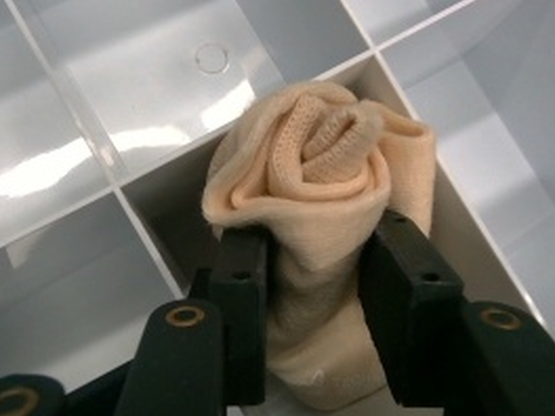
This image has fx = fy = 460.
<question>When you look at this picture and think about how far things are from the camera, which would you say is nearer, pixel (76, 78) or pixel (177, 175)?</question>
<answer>Pixel (177, 175)</answer>
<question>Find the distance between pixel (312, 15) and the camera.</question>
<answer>11.5 cm</answer>
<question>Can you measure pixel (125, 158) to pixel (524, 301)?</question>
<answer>11.5 cm</answer>
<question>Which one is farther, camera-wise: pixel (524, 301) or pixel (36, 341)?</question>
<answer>Pixel (36, 341)</answer>
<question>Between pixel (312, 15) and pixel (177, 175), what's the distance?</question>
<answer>5.3 cm</answer>
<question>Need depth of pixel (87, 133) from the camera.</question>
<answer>9.3 cm</answer>
